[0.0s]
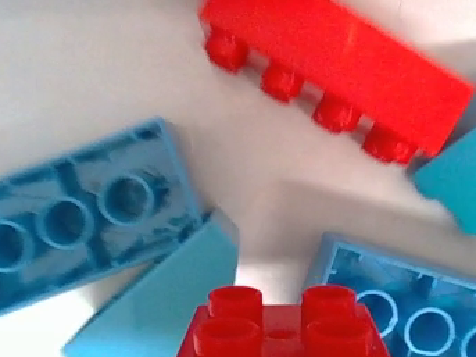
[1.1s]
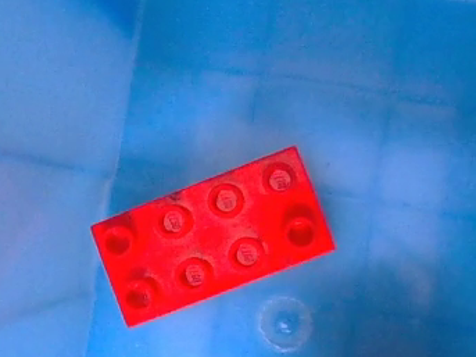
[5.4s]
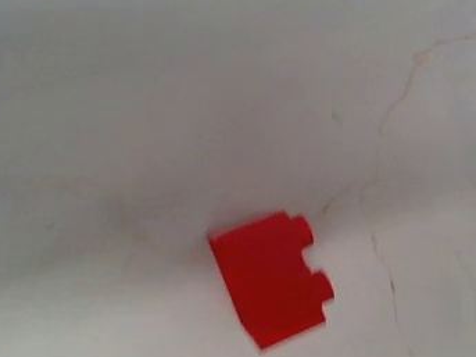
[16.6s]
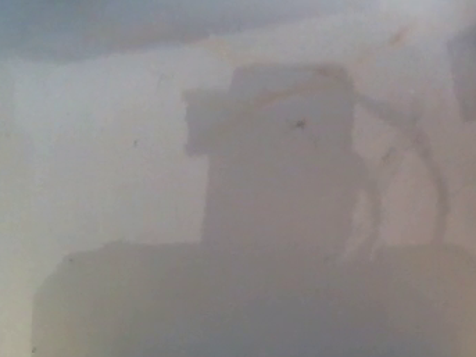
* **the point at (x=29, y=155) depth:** 98 mm
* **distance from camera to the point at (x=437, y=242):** 96 mm
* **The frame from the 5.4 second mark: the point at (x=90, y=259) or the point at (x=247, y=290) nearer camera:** The point at (x=247, y=290)
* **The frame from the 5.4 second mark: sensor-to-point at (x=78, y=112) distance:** 166 mm
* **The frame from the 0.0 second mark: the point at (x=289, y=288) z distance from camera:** 159 mm
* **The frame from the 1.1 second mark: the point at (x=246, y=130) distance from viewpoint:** 175 mm
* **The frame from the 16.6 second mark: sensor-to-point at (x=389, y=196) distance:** 95 mm
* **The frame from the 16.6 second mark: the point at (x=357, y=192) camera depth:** 96 mm
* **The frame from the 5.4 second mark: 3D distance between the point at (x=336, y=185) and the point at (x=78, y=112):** 83 mm
